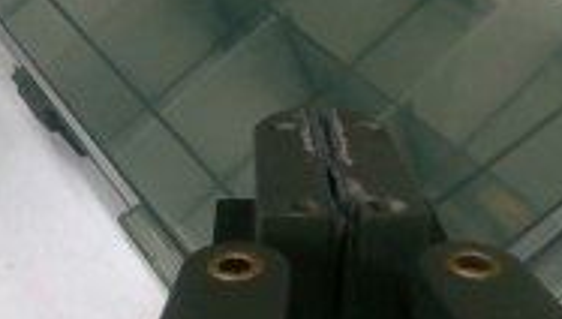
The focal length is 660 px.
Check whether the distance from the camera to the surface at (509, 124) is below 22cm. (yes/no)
yes

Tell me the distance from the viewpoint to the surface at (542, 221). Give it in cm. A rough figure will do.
13cm

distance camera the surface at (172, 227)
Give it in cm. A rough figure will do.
17cm

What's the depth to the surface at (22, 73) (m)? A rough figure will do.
0.22m

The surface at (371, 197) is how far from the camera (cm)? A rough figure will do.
8cm

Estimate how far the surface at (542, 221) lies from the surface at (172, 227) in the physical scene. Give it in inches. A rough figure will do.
3in

